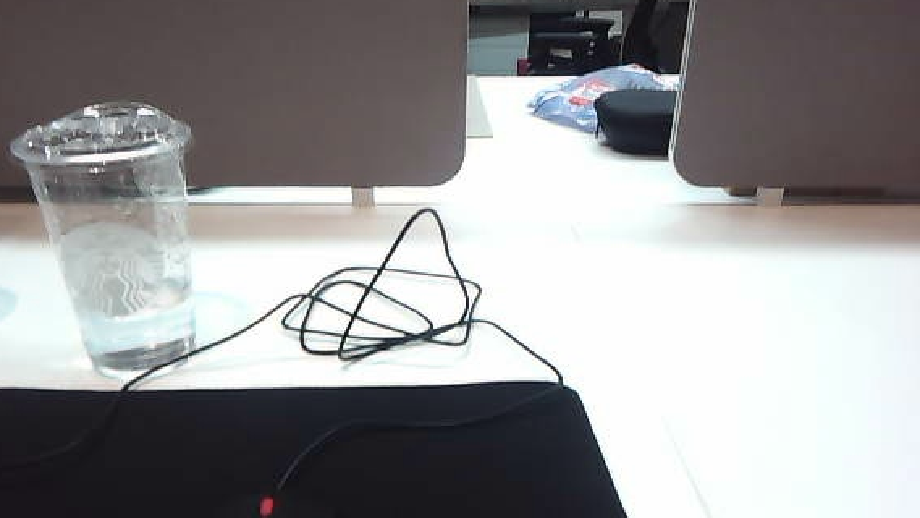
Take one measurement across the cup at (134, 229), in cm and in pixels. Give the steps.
Actual span ≈ 16.1 cm
Endpoints: (88, 106), (180, 353)
Apparent span = √((180 - 88)² + (353 - 106)²) = 264 px
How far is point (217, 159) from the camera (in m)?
0.74
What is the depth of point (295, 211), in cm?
73.8
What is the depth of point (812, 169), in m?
0.72
